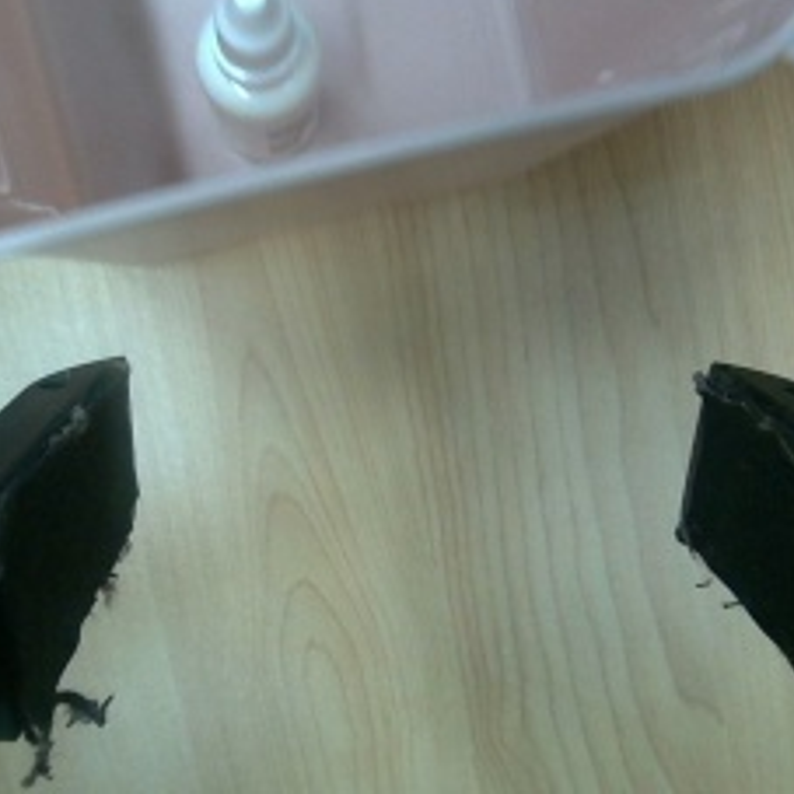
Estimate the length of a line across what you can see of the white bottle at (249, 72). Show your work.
Actual size ≈ 2.8 cm
Edge pixels: (207, 94), (313, 40)
Apparent size = √((313 - 207)² + (94 - 40)²) = 119 px
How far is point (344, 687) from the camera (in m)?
0.250
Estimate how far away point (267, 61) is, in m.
0.163
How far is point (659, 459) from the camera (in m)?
0.248
